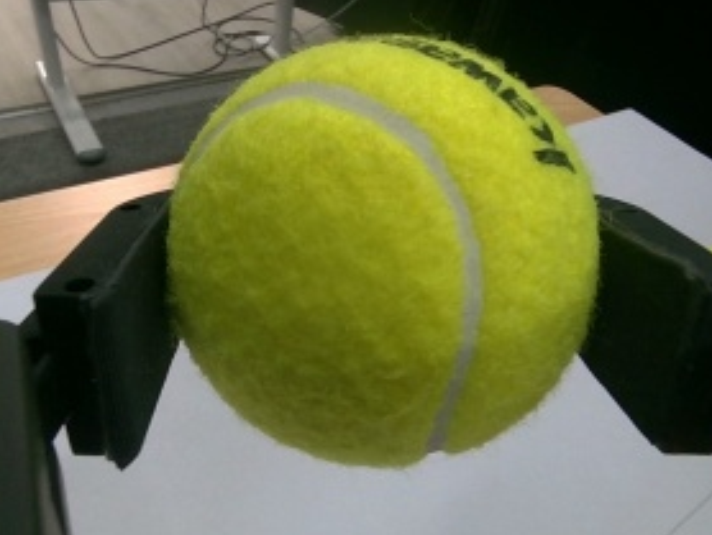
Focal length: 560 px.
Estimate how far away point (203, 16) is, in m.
2.326
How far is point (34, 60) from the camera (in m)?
1.865
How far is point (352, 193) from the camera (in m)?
0.072
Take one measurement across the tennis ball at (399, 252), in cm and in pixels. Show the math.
Real size ≈ 6.6 cm
Edge pixels: (170, 252), (598, 252)
Apparent size = 598 - 170 = 428 px
